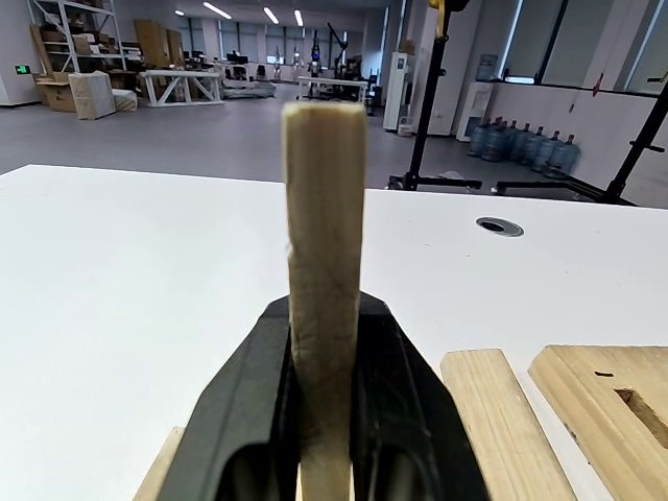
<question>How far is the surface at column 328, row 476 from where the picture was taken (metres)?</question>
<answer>Somewhere near 0.073 metres.</answer>
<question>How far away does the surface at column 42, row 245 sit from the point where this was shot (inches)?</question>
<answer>Estimated at 11.8 inches.</answer>
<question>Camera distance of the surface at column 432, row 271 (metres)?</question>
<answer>Approximately 0.316 metres.</answer>
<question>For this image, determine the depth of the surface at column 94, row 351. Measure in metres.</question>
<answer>About 0.204 metres.</answer>
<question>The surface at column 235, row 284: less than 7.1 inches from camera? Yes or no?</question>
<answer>no</answer>
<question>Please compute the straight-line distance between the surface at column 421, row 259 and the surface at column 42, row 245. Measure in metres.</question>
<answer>My estimate is 0.372 metres.</answer>
